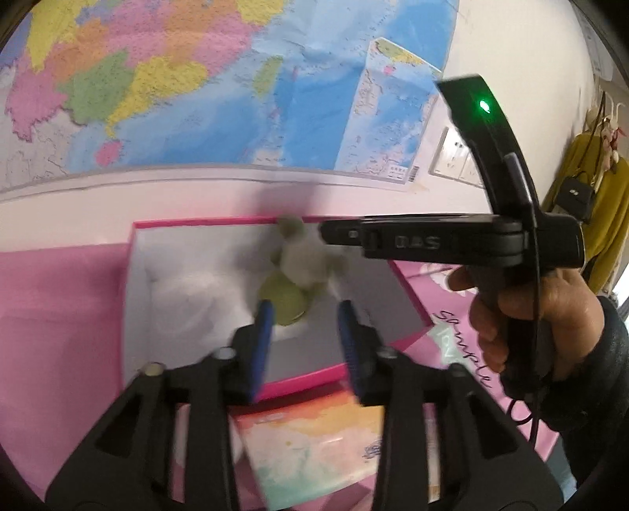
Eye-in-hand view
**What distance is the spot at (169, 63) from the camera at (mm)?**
150

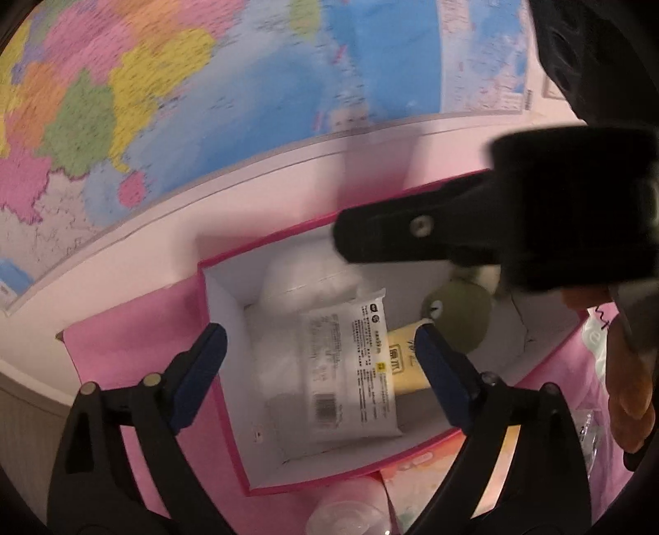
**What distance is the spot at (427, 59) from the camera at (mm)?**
140

